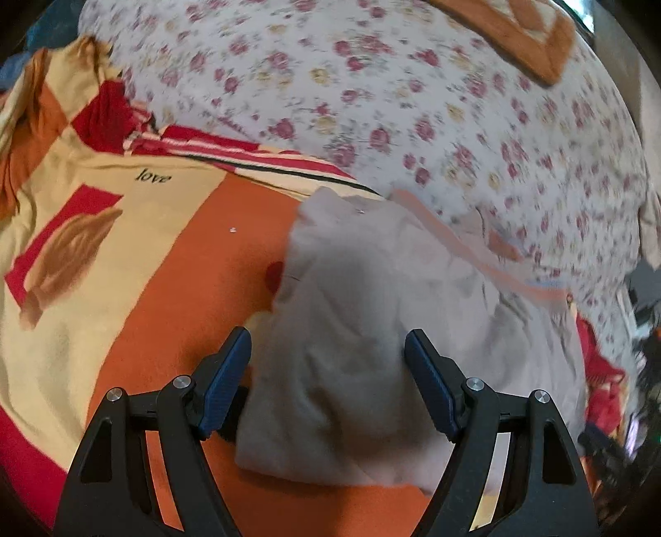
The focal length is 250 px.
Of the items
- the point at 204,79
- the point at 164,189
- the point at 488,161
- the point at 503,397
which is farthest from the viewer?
the point at 488,161

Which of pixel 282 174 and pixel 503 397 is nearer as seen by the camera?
pixel 503 397

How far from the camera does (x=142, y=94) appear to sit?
0.733 ft

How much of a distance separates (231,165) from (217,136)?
62 millimetres

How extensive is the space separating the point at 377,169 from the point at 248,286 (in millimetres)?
206

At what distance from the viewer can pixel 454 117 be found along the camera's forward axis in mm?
253

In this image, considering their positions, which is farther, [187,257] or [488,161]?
[488,161]

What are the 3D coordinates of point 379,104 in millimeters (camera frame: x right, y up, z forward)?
(61, 196, 249)

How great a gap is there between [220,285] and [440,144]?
0.946ft

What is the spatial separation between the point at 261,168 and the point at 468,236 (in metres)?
0.27

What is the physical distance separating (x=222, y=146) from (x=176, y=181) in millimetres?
72

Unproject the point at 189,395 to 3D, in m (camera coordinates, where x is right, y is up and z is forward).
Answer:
(-0.044, -0.040, 0.066)

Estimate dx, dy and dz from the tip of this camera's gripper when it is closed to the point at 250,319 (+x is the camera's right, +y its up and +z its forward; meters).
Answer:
(-0.051, 0.003, 0.032)

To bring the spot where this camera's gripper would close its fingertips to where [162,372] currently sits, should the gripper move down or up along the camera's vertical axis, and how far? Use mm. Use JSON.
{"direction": "down", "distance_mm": 25}

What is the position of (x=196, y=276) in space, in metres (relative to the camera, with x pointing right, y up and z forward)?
(-0.094, -0.003, 0.166)

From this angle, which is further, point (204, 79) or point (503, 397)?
point (204, 79)

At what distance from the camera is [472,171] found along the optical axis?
275 millimetres

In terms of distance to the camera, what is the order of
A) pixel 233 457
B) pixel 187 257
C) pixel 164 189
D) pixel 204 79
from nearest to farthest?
1. pixel 233 457
2. pixel 187 257
3. pixel 164 189
4. pixel 204 79

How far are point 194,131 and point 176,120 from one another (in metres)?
0.05

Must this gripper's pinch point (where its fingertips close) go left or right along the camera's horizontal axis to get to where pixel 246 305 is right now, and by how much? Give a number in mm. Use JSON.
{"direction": "left", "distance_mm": 55}

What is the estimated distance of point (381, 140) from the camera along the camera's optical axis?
0.875 ft

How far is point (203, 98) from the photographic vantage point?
240mm

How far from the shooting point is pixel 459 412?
0.06 m

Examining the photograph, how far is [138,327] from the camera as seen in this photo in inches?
5.00

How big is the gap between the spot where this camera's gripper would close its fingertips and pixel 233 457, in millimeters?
89

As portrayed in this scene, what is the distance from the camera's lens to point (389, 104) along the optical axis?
249 millimetres

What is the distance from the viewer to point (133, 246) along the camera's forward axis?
6.05 inches
